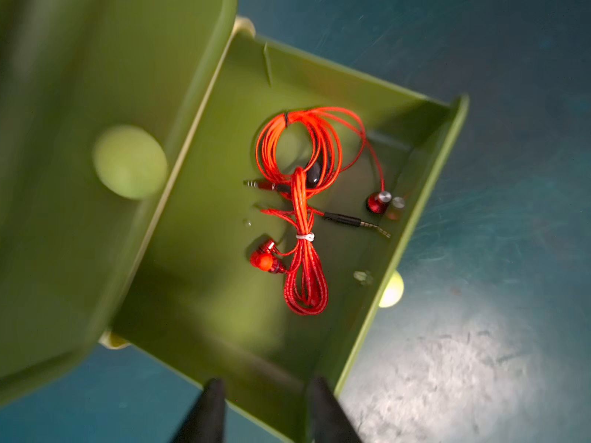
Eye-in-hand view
How far does the round coil located at (302, 150) lie from the point of view of this shot? Report lengths in mm. 194 mm
farther from camera: the point at (22, 212) or the point at (168, 173)? the point at (168, 173)
Check whether the distance from the camera to the point at (72, 136) exceeds 170 mm. Return a boolean. false
Can you measure the round coil located at (302, 150) to the point at (413, 73)? Report lengths in mm. 97 mm
If I'm looking through this camera, how far away is the point at (390, 326)? Report lengths in mm. 184 mm
Tell me the distance from the camera to the point at (101, 357). Report lengths in mm. 196 mm
In three-dimensional space, how far apart are the point at (22, 212) and the point at (72, 136)? Report lengths in mm. 29 mm
